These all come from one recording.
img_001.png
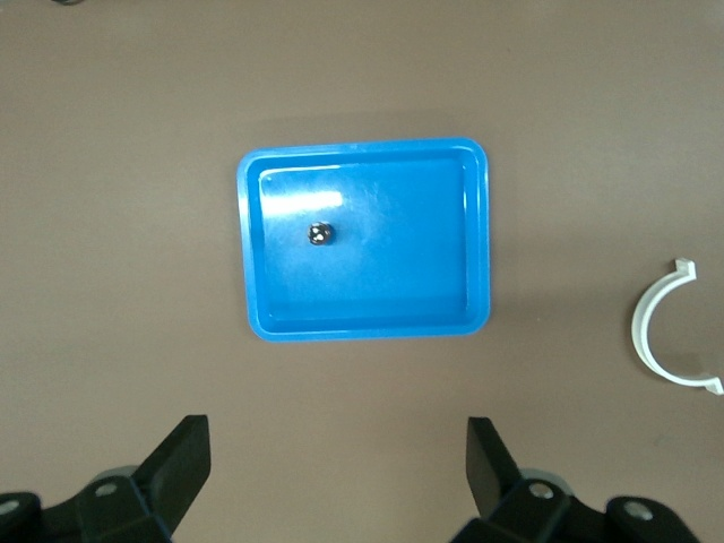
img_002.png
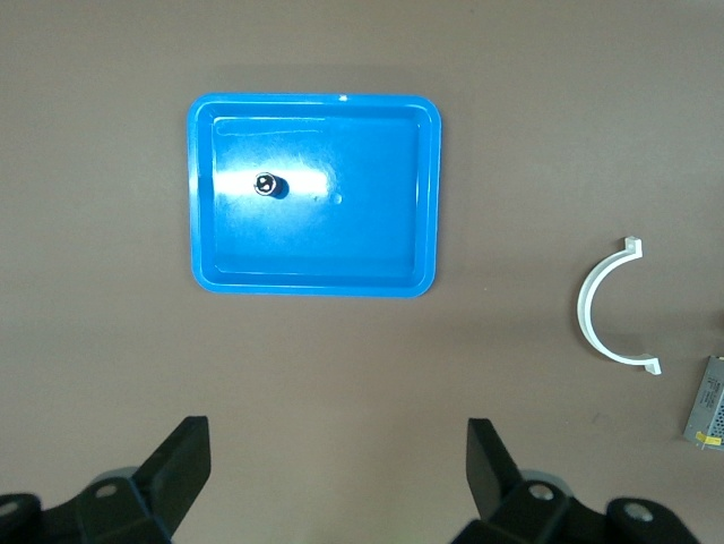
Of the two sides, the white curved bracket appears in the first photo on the right.
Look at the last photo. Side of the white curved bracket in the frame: right.
